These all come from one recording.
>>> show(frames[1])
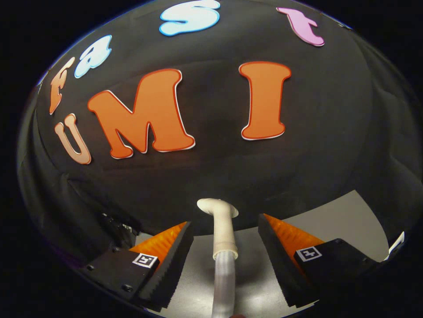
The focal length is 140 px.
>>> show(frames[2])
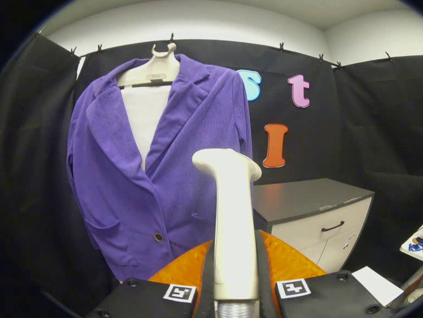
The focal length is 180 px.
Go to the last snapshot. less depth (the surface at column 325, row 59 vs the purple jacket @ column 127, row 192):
The purple jacket @ column 127, row 192.
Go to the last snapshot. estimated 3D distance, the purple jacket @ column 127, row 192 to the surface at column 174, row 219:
11.6cm.
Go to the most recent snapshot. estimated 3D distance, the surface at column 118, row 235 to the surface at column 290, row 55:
156.1cm.
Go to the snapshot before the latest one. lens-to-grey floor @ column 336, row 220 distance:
19.1cm.
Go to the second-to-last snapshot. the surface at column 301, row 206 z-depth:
71.4cm.
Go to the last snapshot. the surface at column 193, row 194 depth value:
35.8cm.
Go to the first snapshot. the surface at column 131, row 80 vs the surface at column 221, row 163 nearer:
The surface at column 131, row 80.
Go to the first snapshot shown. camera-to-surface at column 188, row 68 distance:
32.8cm.
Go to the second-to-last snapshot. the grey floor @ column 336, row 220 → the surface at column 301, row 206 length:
61.8cm.
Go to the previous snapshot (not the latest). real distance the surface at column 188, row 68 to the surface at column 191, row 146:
29.4cm.
